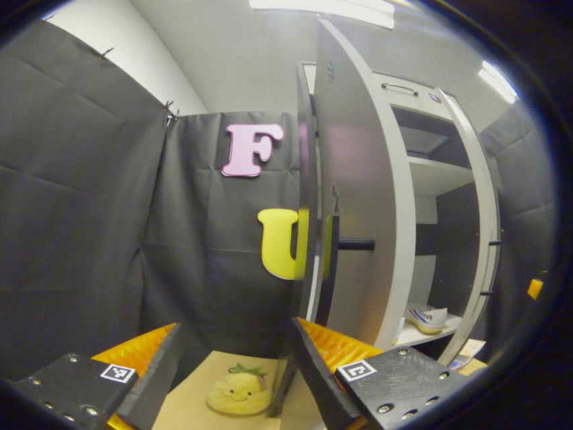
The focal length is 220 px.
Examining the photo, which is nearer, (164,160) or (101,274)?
(101,274)

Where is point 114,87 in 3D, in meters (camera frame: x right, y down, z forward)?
(-0.683, -0.646, 0.533)

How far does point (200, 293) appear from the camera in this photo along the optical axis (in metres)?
0.828

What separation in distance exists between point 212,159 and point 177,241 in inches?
19.55

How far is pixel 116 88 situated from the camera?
544mm

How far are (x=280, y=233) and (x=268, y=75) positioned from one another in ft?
7.777

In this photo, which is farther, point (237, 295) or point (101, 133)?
point (237, 295)

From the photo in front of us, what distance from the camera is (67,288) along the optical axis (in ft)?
1.193

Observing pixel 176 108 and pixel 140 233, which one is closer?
pixel 140 233

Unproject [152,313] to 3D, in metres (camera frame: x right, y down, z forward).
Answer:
(-0.584, 0.528, 0.741)

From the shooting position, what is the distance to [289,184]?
1.011m

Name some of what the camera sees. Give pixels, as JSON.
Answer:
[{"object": "yellow plush toy", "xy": [238, 391]}, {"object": "low shelf", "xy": [414, 338]}]

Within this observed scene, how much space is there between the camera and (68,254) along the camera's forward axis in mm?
397

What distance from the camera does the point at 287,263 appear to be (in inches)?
35.38

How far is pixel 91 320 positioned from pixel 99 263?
261 millimetres

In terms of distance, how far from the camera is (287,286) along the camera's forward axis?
88.2cm

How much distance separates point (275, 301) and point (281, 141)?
2.915 ft

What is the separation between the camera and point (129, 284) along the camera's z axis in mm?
669
